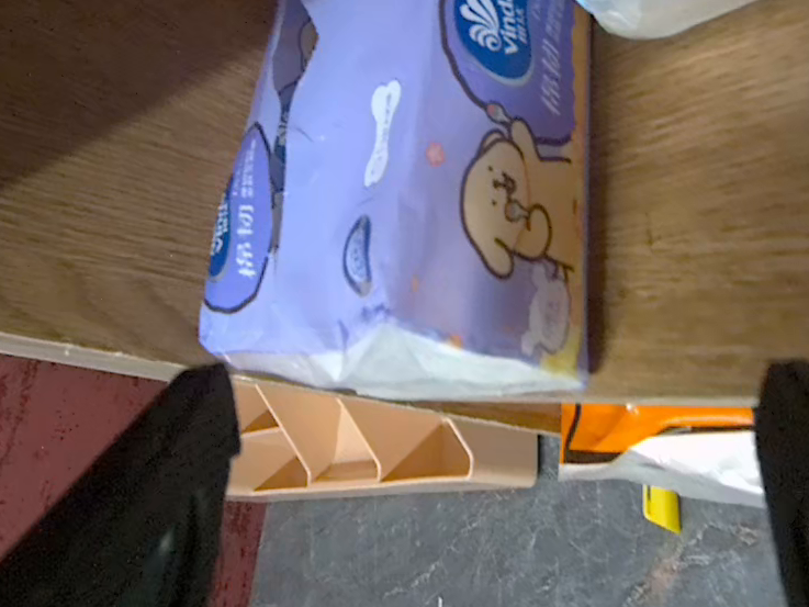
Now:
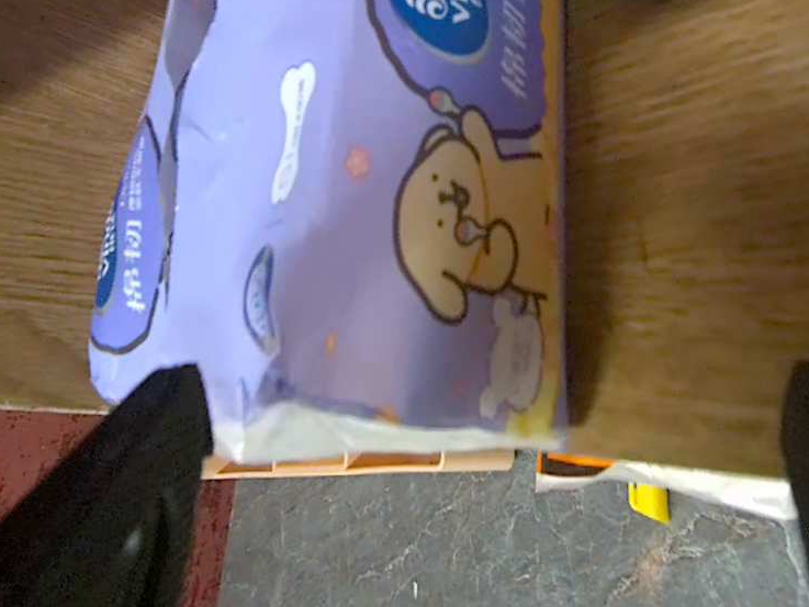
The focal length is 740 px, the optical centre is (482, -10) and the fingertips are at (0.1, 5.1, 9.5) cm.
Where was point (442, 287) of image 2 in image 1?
[494, 250]
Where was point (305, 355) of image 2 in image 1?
[396, 290]
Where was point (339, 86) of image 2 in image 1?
[420, 97]
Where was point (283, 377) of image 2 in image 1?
[380, 304]
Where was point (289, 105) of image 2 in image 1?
[378, 113]
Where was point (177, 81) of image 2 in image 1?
[283, 96]
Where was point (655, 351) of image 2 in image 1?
[656, 311]
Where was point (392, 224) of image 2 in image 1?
[459, 201]
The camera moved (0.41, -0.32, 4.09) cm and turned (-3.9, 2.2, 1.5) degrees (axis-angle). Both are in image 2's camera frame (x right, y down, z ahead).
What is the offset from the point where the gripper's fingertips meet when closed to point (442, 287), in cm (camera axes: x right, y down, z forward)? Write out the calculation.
Match in image 1: (494, 250)
Lens distortion: small
Corrected for the turn = (494, 250) rotated by (3.9, -2.2, -1.5) degrees = (472, 195)
Parallax in y = 195 - 287 = -92 px
Pixels from centre = 195 - (-10) = 205 px
Depth = (focal length * move down - pixels from centre * move ahead) / parallax = (740 * (-0.32) - 205 * 4.09) / (-92) = (-236.8 - 838.45) / (-92) = -1075.25 / (-92) = 11.7 cm
Right of the camera ≈ -0.6 cm
Down from the camera ≈ 4.4 cm
Offset = (right, down, depth) - fingertips = (-0.6, 4.4, 11.7) - (0.1, 5.1, 9.5) = (-0.7, -0.7, 2.2) cm
Between the fingers? no
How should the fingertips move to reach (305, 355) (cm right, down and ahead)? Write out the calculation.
Match in image 1: (396, 290)
Lens distortion: small
Corrected for the turn = (396, 290) rotated by (3.9, -2.2, -1.5) degrees = (377, 237)
Parallax in y = 237 - 355 = -118 px
Pixels from centre = 237 - (-10) = 247 px
Depth = (focal length * move down - pixels from centre * move ahead) / parallax = (740 * (-0.32) - 247 * 4.09) / (-118) = (-236.8 - 1010.23) / (-118) = -1247.03 / (-118) = 10.6 cm
Right of the camera ≈ -2.5 cm
Down from the camera ≈ 4.9 cm
Offset = (right, down, depth) - fingertips = (-2.5, 4.9, 10.6) - (0.1, 5.1, 9.5) = (-2.6, -0.2, 1.1) cm
Between the fingers? maybe
